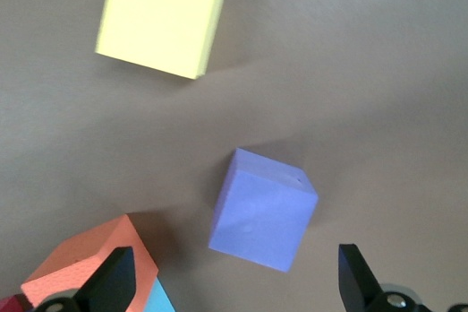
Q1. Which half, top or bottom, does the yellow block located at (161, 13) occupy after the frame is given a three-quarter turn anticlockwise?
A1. top

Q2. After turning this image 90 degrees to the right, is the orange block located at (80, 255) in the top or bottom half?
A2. top

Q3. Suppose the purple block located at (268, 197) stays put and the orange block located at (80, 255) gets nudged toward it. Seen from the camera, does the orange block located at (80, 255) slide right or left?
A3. right

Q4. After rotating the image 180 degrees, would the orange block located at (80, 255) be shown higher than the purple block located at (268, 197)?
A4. yes

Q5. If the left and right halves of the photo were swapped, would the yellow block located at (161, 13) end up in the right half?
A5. yes

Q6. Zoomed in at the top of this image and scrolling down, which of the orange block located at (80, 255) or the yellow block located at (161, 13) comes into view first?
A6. the yellow block

